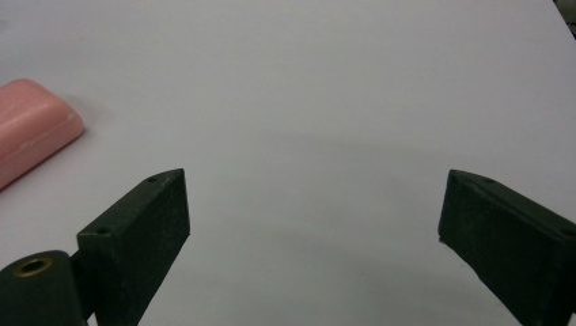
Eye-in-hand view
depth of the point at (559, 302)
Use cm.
6.0 cm
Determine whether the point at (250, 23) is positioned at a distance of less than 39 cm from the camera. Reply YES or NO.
YES
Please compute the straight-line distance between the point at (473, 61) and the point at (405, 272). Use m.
0.171 m
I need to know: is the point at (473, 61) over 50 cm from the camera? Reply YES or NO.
NO
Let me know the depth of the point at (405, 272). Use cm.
12.4 cm
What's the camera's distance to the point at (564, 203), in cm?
13.8 cm
